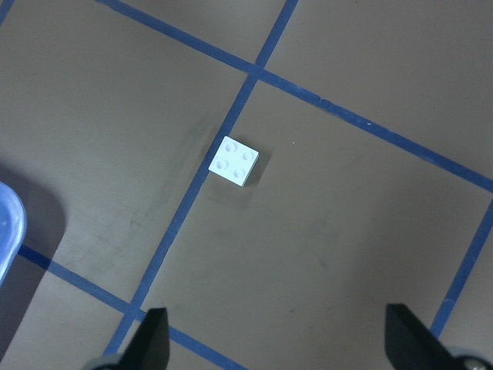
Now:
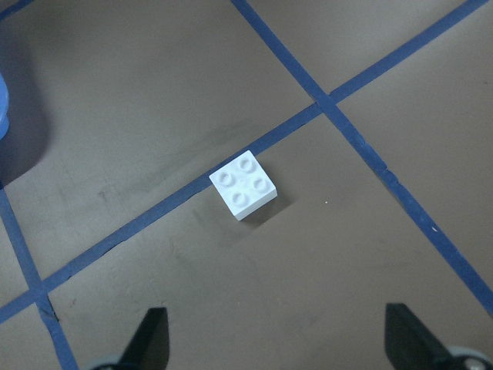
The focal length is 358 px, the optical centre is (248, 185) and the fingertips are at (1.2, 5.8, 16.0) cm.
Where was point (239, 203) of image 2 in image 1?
[240, 176]
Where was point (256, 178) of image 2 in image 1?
[242, 153]
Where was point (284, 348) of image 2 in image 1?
[315, 248]
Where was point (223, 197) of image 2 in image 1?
[226, 177]
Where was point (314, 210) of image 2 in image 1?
[288, 152]
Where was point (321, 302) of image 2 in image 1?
[323, 208]
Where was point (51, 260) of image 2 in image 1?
[127, 287]
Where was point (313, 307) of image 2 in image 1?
[320, 213]
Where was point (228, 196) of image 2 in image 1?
[230, 175]
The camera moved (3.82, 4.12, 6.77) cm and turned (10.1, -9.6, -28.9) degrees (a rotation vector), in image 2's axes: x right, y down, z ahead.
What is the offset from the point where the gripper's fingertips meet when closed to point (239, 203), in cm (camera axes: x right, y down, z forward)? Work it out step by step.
Same point in image 1: (240, 176)
Lens distortion: small
Corrected for the turn = (240, 176) rotated by (-10.1, 9.6, 28.9) degrees = (288, 249)
Disparity in x = 288 − 239 = 49 px
Pixels from centre = 288 − 248 = 40 px
Depth = (focal length × move right − pixels from centre × move ahead) ÷ disparity = (358 × 3.82 − 40 × 6.77) ÷ 49 = (1367.56 − 270.8) ÷ 49 = 1096.76 ÷ 49 = 22.4 cm
Right of the camera = (x − centre x) × depth ÷ focal length = (239 − 248) × 22.4 ÷ 358 = -0.6 cm
Down from the camera = (y − centre y) × depth ÷ focal length = (203 − 185) × 22.4 ÷ 358 = 1.1 cm
Offset = (right, down, depth) − fingertips = (-0.6, 1.1, 22.4) − (1.2, 5.8, 16.0) = (-1.8, -4.7, 6.4) cm
Between the fingers? no
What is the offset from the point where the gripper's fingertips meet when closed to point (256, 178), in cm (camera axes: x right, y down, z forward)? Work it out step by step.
Same point in image 1: (242, 153)
Lens distortion: small
Corrected for the turn = (242, 153) rotated by (-10.1, 9.6, 28.9) degrees = (301, 230)
Disparity in y = 230 − 178 = 52 px
Pixels from centre = 230 − 185 = 45 px
Depth = (focal length × move down − pixels from centre × move ahead) ÷ disparity = (358 × 4.12 − 45 × 6.77) ÷ 52 = (1474.96 − 304.65) ÷ 52 = 1170.31 ÷ 52 = 22.5 cm
Right of the camera = (x − centre x) × depth ÷ focal length = (256 − 248) × 22.5 ÷ 358 = 0.5 cm
Down from the camera = (y − centre y) × depth ÷ focal length = (178 − 185) × 22.5 ÷ 358 = -0.4 cm
Offset = (right, down, depth) − fingertips = (0.5, -0.4, 22.5) − (1.2, 5.8, 16.0) = (-0.7, -6.2, 6.5) cm
Between the fingers? no
